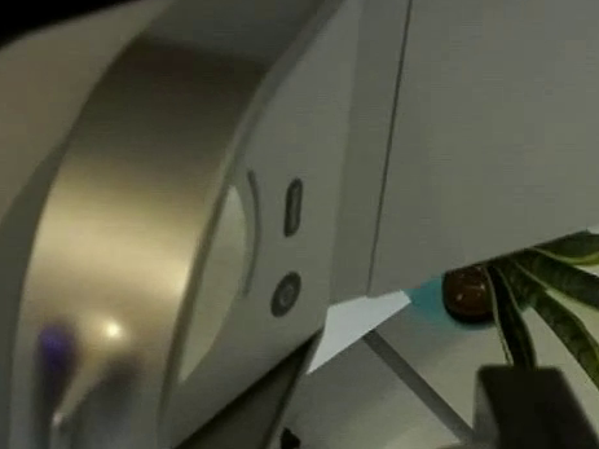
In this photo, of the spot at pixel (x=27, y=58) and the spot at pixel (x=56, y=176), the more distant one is the spot at pixel (x=27, y=58).
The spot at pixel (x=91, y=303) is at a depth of fourteen centimetres.
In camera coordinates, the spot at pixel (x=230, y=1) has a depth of nineteen centimetres.
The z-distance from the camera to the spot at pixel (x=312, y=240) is twenty-five centimetres.
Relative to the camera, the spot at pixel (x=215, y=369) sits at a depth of twenty-five centimetres.
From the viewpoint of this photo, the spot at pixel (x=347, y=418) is one hundred twenty-five centimetres away.
